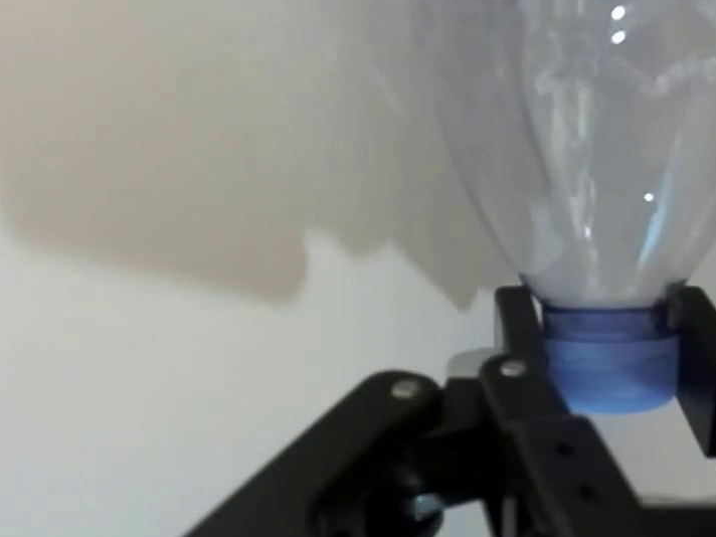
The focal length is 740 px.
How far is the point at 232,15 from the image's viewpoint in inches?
8.03

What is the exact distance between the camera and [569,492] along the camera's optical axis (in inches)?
3.38

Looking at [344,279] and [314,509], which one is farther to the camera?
[344,279]

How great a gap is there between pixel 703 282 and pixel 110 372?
6.89 inches

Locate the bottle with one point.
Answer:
[606,121]

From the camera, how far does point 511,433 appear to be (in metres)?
0.099

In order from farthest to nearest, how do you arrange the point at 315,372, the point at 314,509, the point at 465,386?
the point at 315,372
the point at 465,386
the point at 314,509

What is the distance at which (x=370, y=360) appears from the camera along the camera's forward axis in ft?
0.601

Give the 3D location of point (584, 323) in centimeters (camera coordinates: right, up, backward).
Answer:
(4.8, -1.2, -15.2)

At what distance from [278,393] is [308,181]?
5.6 cm

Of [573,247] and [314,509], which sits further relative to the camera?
[573,247]

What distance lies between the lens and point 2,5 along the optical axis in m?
0.182

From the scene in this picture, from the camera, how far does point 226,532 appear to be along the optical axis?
0.092 m

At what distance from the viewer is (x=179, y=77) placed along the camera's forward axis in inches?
7.57

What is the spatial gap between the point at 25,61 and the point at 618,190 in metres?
0.135

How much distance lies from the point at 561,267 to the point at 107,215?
0.101 m

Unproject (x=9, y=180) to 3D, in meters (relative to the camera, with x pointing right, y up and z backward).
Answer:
(-0.072, 0.019, -0.169)

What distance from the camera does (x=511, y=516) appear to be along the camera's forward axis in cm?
10.4
